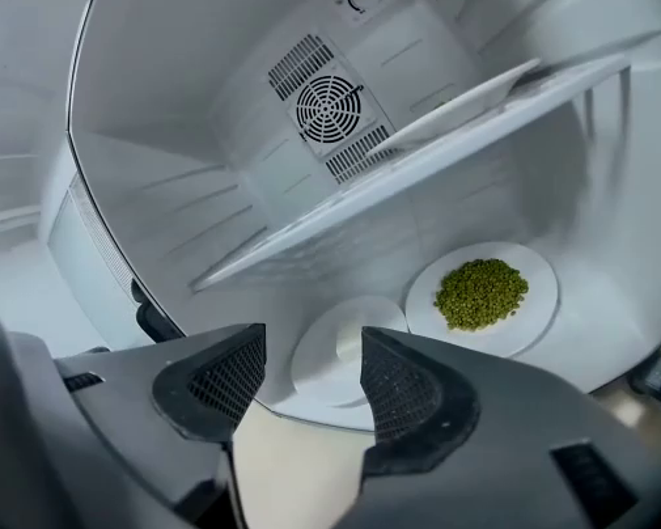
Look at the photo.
Q: Report the depth value at the spot at pixel 361,60. Use centimetres. A rough figure will do.
A: 15
Q: Report the depth value at the small white dish near 323,362. Use centimetres. A rough figure will do.
A: 24
Q: Report the depth value at the spot at pixel 153,252. Use centimetres. A rough figure will do.
A: 16
Q: Report the depth value at the shelf near 323,218. Use centimetres. A rough figure will do.
A: 10
Q: Report the depth value at the spot at pixel 138,279. Use centimetres. A rough figure will do.
A: 14
Q: Report the depth value at the spot at pixel 289,125. Use centimetres. A rough figure will do.
A: 22
Q: Tell me which of the spot at pixel 152,104 and the spot at pixel 181,143 is more distant from the lens.
A: spot at pixel 181,143
